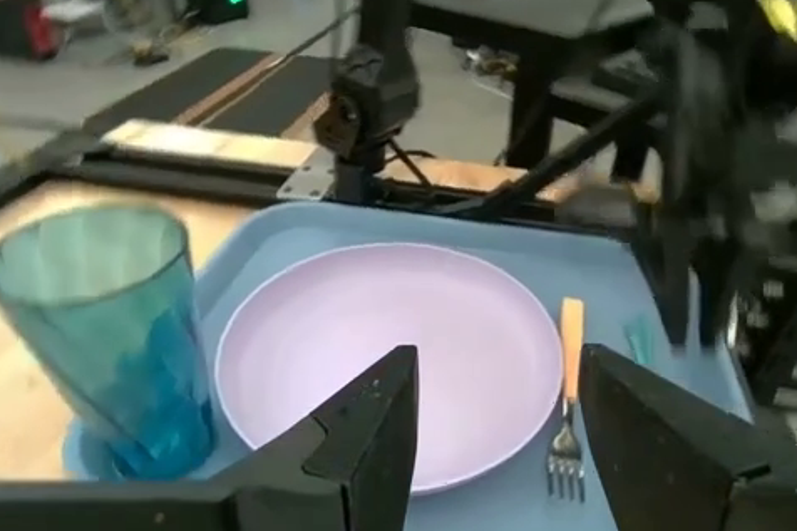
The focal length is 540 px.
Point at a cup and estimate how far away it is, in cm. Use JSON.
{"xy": [87, 275], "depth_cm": 29.7}
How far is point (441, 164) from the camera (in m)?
0.685
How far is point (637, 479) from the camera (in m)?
0.081
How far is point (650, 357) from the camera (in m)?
0.446
